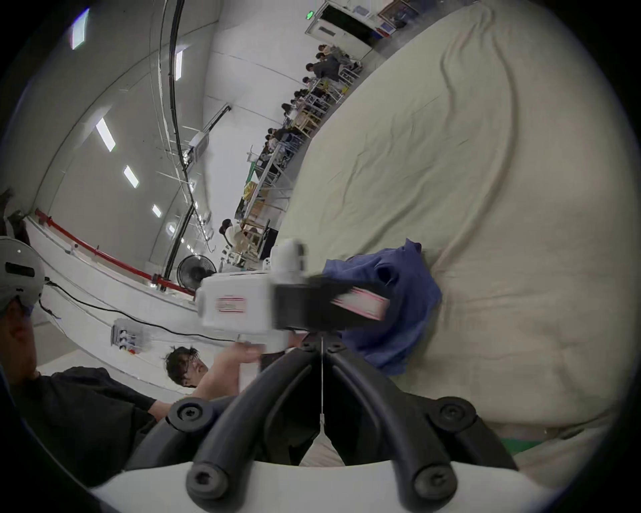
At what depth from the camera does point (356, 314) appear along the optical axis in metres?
0.175

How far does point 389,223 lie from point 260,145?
10842 mm

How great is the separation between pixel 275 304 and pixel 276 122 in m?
9.615

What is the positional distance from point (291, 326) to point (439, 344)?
0.187m

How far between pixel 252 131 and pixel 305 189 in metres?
9.622

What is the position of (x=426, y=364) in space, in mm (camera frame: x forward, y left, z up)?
(199, -139, -141)

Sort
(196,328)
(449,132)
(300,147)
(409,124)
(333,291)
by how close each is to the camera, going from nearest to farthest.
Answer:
(333,291)
(449,132)
(409,124)
(196,328)
(300,147)

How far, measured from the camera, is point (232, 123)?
735.1 cm

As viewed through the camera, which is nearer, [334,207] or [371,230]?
[371,230]

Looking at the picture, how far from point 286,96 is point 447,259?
8.728 m

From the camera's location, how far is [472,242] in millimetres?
198

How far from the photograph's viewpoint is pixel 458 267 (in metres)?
0.208

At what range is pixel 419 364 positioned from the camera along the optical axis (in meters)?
0.207

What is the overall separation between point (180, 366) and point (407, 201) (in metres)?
1.236

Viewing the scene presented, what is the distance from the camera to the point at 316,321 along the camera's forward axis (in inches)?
6.75

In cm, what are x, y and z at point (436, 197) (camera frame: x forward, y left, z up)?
(27.1, -19.4, 9.9)

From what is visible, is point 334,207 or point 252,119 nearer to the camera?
point 334,207

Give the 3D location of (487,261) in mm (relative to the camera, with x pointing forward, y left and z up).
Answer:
(173, -204, -5)

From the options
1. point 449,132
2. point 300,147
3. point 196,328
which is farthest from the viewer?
point 300,147

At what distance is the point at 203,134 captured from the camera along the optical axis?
485.5 centimetres

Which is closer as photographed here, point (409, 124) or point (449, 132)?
point (449, 132)

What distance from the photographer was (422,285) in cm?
24.0

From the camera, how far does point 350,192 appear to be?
546 millimetres
